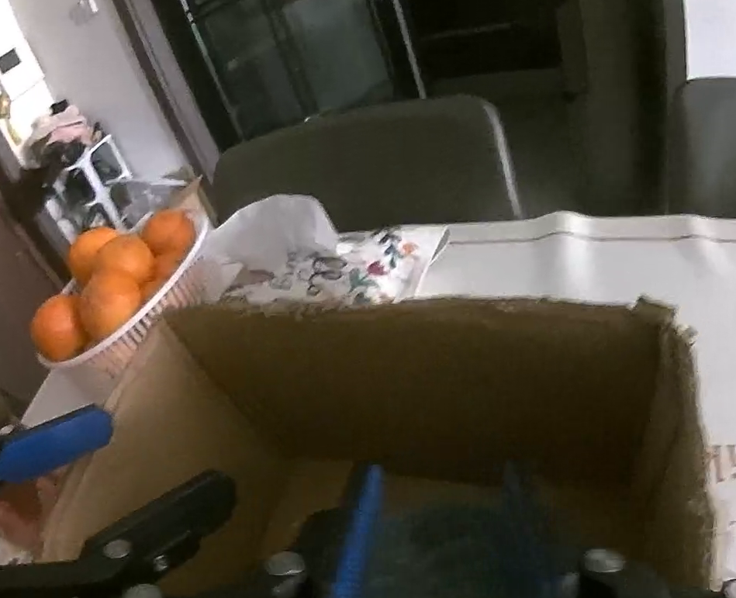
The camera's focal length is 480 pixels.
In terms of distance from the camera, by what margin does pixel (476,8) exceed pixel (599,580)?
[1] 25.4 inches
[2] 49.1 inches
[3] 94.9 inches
[3]
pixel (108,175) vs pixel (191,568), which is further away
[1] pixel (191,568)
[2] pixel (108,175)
[2]
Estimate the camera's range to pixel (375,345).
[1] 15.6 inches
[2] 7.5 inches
[2]
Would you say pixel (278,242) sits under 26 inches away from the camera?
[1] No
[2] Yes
[2]
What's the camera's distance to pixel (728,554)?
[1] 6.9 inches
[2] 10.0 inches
[1]
